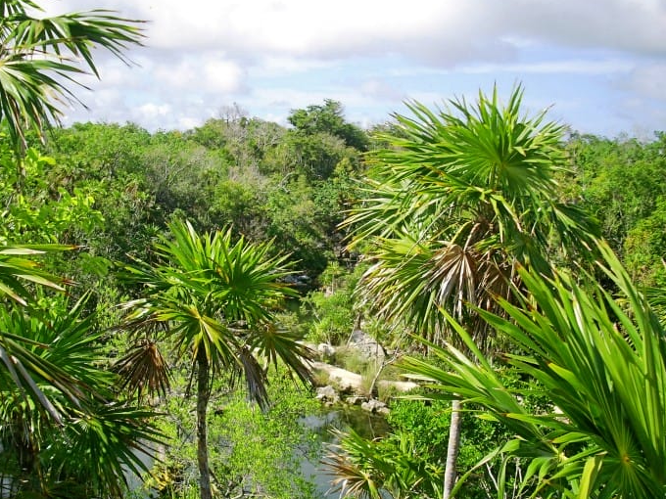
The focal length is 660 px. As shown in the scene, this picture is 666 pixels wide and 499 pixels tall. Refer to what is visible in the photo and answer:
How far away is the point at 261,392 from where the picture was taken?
20.0ft

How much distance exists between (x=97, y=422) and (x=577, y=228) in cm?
452

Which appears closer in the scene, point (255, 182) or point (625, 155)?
point (625, 155)

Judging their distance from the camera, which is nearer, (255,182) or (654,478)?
(654,478)

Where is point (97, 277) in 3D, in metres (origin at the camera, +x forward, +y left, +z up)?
(16.26, 5.86, -0.69)

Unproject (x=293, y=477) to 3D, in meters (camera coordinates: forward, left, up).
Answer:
(10.35, 0.62, -3.55)

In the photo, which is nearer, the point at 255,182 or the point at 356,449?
the point at 356,449

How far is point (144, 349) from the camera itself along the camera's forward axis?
6008 mm

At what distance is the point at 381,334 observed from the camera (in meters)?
16.6

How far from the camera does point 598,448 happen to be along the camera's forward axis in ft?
7.95

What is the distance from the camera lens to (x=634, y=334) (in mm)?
2650

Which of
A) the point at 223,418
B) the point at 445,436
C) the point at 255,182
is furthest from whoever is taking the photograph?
the point at 255,182

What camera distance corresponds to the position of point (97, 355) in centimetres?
521

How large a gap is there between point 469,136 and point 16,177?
162 inches

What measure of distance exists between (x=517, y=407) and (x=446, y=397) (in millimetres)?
292

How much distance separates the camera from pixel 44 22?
4.49 metres

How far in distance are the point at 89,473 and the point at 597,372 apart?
3.90 metres

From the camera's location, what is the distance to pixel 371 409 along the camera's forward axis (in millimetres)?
18571

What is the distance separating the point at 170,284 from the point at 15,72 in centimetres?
283

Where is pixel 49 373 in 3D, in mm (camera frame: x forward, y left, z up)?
(2798, 1214, -531)

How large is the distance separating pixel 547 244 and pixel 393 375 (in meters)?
13.8

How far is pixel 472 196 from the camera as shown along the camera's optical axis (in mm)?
6119

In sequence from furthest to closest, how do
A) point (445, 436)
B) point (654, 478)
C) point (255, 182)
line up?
point (255, 182), point (445, 436), point (654, 478)
